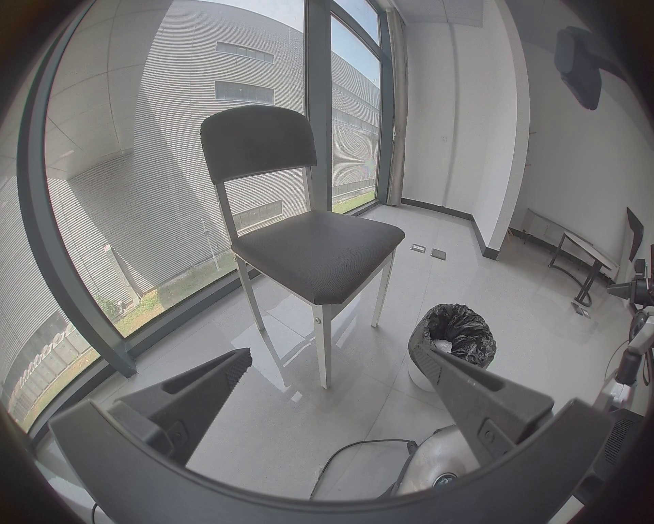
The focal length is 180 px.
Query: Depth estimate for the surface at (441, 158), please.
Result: about 196.1cm
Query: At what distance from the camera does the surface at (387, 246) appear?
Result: about 41.2cm
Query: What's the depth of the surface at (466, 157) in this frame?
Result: about 175.9cm
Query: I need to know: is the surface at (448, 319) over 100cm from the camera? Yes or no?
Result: no
